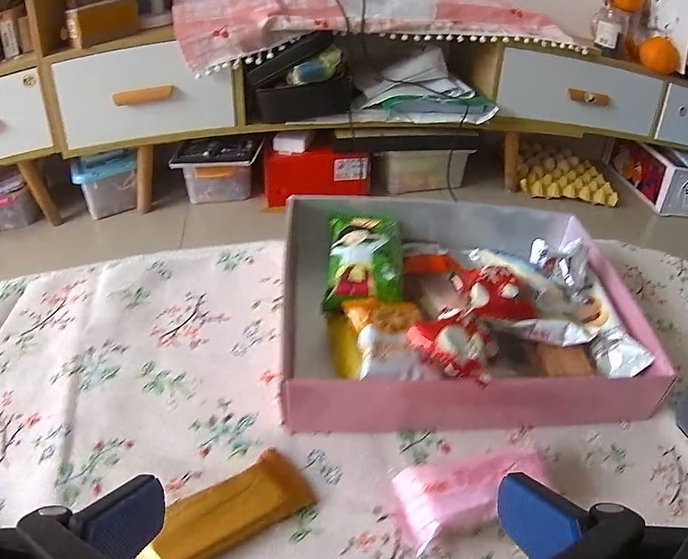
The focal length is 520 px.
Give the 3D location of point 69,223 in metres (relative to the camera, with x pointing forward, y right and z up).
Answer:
(1.087, -0.638, 0.150)

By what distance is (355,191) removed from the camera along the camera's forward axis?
1.136 meters

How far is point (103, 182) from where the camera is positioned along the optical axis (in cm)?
105.4

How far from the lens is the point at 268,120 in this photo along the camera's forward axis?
1.008m

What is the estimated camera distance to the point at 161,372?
316mm

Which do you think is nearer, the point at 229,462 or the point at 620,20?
the point at 229,462

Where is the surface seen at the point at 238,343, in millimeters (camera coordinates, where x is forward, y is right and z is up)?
(340, -70, -42)

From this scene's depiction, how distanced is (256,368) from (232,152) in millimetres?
812

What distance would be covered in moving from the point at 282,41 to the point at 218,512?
0.892 m

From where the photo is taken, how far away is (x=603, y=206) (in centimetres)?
123.9

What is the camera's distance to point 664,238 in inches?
45.28

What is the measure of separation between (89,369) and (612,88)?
1204 millimetres

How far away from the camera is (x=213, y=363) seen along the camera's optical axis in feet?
1.065

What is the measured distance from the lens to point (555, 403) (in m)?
0.282

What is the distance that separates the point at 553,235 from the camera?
0.438 metres

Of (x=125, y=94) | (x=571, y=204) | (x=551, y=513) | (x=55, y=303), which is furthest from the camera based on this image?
(x=571, y=204)

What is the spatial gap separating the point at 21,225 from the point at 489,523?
121.1 cm

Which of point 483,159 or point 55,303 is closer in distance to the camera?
point 55,303

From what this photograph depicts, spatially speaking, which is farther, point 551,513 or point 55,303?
point 55,303

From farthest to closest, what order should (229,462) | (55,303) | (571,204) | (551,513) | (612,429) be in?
(571,204)
(55,303)
(612,429)
(229,462)
(551,513)

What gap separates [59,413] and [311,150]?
34.85 inches

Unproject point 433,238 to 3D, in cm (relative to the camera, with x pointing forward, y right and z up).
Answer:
(43.6, 7.5, 3.6)

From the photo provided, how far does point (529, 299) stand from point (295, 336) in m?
0.159
